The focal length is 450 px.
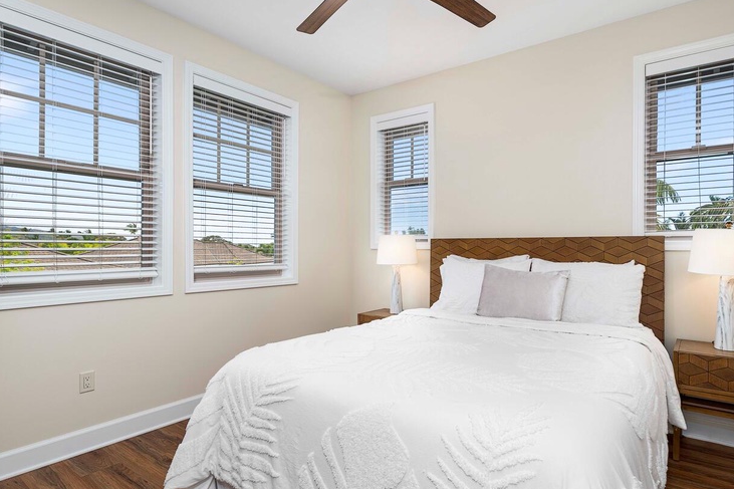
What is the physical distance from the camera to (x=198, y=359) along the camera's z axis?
128 inches

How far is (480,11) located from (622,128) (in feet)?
4.66

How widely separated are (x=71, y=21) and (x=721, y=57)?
3833 millimetres

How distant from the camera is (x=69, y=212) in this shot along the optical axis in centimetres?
268

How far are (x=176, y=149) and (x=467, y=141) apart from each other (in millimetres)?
2237

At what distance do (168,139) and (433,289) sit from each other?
2.28m

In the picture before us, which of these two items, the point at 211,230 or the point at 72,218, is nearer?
the point at 72,218

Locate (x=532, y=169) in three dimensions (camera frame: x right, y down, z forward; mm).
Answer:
(1274, -574, 3395)

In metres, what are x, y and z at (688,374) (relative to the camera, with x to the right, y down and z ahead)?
(1.77, 0.71, 2.36)

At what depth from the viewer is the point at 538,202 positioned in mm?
3359

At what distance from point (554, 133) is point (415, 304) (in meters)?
1.85

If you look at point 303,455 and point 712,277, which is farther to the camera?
point 712,277

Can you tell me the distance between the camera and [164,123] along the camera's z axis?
3087 millimetres

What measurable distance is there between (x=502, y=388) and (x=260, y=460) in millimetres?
903

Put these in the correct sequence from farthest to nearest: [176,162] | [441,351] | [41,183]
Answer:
[176,162] > [41,183] > [441,351]

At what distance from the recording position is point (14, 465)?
2381mm

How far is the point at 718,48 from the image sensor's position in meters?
2.69

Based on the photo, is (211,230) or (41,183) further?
(211,230)

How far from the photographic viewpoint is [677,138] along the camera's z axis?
2858mm

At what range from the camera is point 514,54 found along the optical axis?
3502 millimetres

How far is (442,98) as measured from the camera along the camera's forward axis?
3.92 metres

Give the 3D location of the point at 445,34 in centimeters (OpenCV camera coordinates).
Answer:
(57, -151, 326)

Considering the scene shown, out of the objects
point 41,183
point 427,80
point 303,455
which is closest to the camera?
point 303,455
